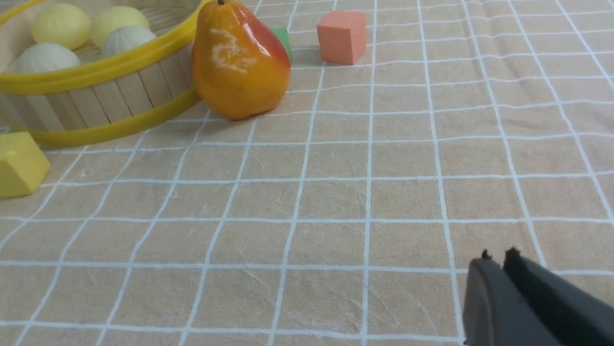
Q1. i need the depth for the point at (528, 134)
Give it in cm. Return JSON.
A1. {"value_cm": 33.5}

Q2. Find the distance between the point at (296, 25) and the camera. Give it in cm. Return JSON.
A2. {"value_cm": 52.3}

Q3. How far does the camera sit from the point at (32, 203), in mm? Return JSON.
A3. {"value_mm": 353}

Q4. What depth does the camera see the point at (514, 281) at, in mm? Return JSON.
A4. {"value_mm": 96}

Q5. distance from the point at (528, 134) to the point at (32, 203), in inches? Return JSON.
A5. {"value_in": 14.9}

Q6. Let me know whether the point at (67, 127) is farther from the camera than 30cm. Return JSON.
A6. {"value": true}

